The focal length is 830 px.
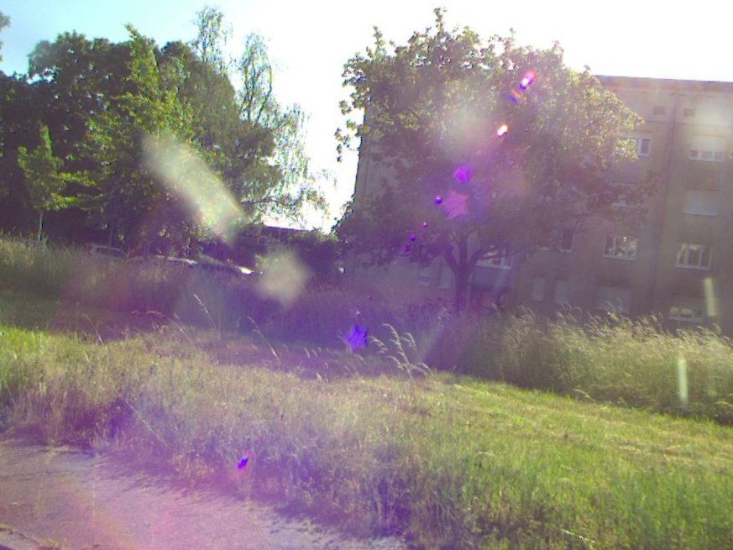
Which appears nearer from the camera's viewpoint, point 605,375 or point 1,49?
point 605,375

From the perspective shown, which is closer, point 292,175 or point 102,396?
point 102,396

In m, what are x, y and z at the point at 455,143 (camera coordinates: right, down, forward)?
(3.69, -5.22, 34.10)

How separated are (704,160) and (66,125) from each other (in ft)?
142

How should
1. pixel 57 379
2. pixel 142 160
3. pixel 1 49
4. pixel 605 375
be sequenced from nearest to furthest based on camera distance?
pixel 57 379 < pixel 605 375 < pixel 142 160 < pixel 1 49

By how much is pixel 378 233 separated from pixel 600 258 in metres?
17.4

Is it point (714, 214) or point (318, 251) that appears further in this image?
point (318, 251)

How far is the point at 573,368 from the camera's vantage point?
13049 mm

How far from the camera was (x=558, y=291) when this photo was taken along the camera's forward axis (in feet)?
145

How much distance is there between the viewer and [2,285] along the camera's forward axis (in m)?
18.4

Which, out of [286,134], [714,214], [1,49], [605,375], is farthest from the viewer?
[286,134]

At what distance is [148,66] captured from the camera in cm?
2281

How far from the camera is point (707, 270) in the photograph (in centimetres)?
4183

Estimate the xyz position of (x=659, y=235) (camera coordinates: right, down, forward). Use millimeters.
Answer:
(15142, -1969, 42573)

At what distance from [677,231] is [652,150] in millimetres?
4250

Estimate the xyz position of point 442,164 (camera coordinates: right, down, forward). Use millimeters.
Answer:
(2761, -3833, 29916)

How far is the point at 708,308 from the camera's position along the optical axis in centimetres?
4173

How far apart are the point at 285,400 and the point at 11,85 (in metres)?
50.5

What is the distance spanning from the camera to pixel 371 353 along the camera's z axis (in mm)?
14147

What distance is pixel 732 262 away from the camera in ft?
136

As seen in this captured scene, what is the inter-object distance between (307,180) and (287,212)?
3.75m

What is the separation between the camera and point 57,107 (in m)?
63.6

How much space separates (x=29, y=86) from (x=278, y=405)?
196 ft
